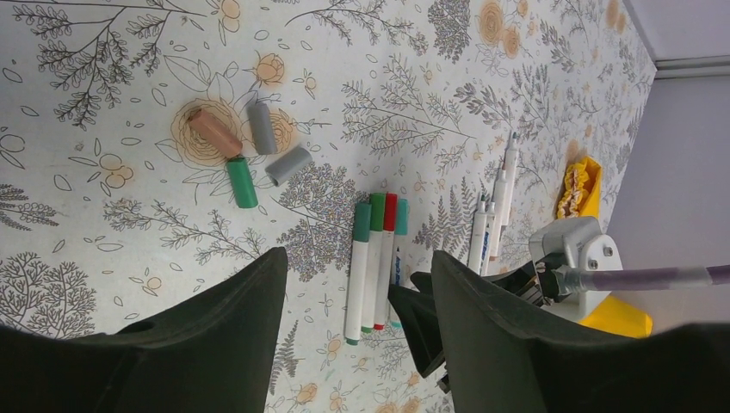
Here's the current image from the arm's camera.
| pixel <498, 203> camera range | 414 mm |
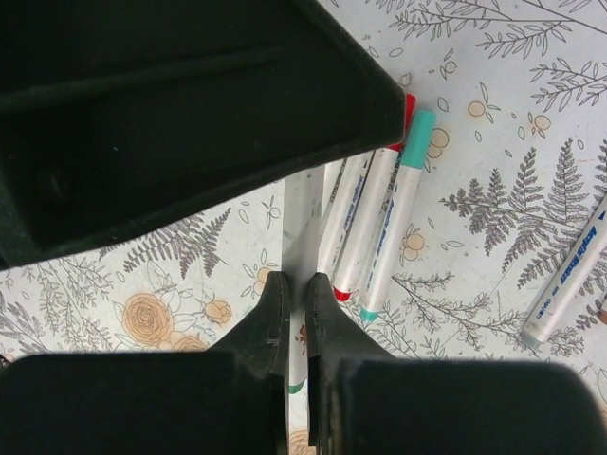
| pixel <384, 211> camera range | 239 mm |
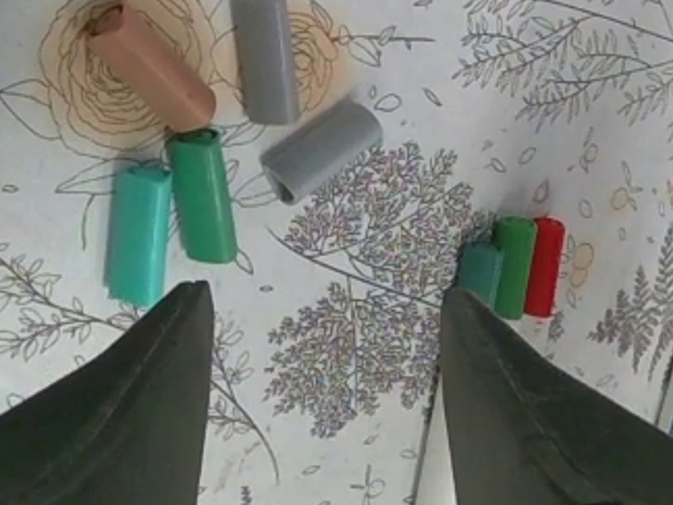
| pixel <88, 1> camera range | 183 mm |
